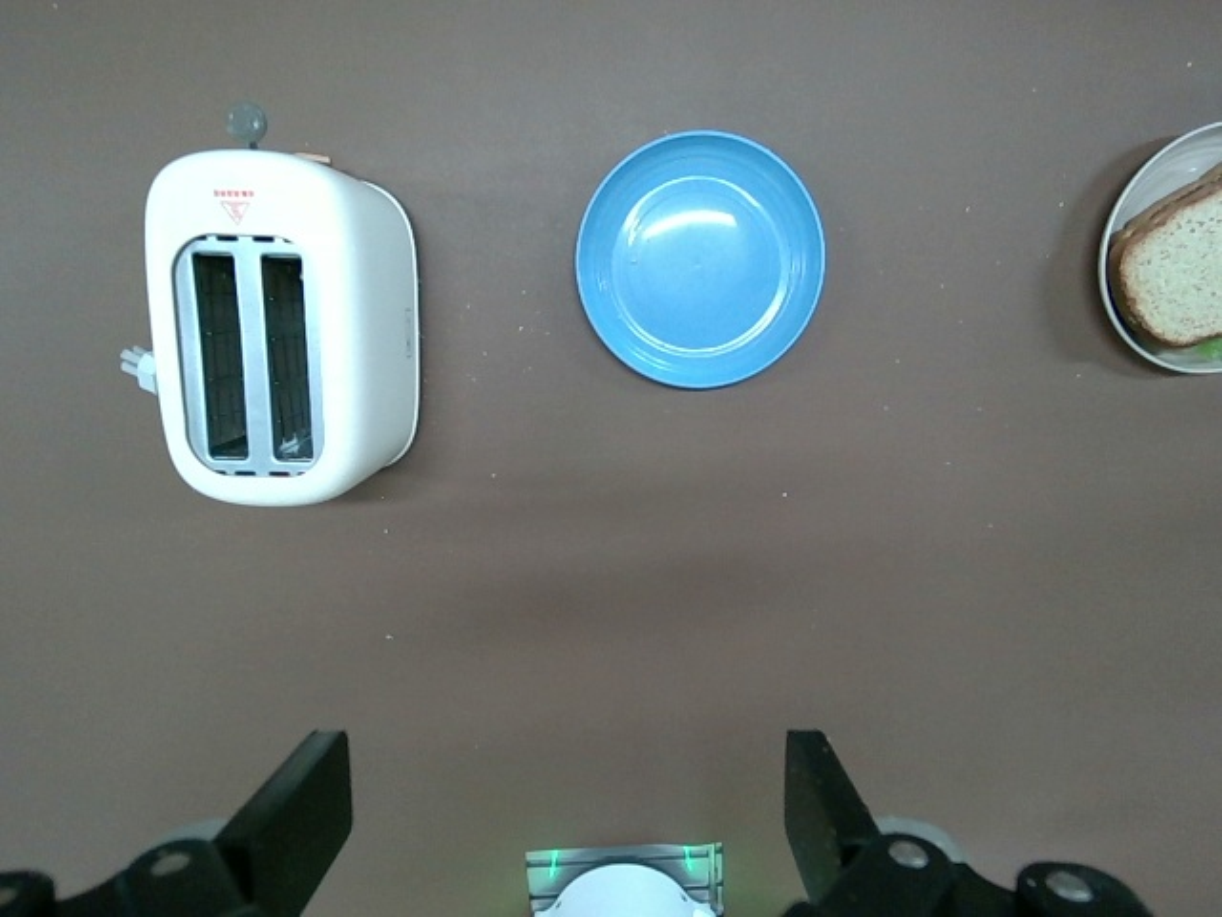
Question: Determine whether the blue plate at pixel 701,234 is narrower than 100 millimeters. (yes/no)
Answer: no

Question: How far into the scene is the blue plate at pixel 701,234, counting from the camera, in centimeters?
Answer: approx. 59.9 centimeters

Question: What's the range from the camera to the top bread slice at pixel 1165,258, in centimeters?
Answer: approx. 59.4 centimeters

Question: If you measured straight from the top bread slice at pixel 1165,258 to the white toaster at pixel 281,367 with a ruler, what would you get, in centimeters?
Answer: approx. 68.1 centimeters

